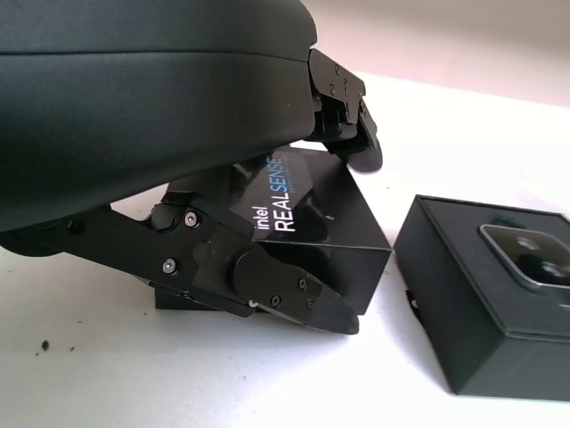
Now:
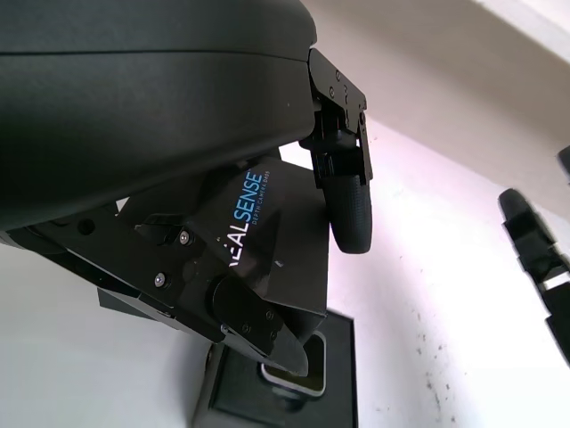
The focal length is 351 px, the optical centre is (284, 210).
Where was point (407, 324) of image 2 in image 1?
out of view
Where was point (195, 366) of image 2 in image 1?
[412, 319]
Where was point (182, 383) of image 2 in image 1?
[411, 342]
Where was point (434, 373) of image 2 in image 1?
out of view
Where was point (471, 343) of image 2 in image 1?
out of view
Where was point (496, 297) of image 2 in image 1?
out of view
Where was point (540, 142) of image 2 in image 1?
out of view
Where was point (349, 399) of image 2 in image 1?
out of view
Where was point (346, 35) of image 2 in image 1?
out of view
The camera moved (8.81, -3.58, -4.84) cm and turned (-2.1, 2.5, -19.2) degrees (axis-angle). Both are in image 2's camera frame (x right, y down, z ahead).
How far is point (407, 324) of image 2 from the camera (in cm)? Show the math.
Match in image 1: out of view, so can't triangulate
Depth by eye ≈ 30.5 cm
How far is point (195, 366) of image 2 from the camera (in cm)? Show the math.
Match in image 1: (412, 319)
Lens distortion: small
Corrected for the turn = (412, 319) rotated by (2.1, -2.5, 19.2) degrees = (354, 336)
Disparity in x = 354 − 195 = 159 px
Pixels from centre = 354 − 284 = 70 px
Depth = (focal length × move right − pixels from centre × move ahead) ÷ disparity = (351 × 8.81 − 70 × (-4.84)) ÷ 159 = (3092.31 − (-338.8)) ÷ 159 = 3431.11 ÷ 159 = 21.6 cm
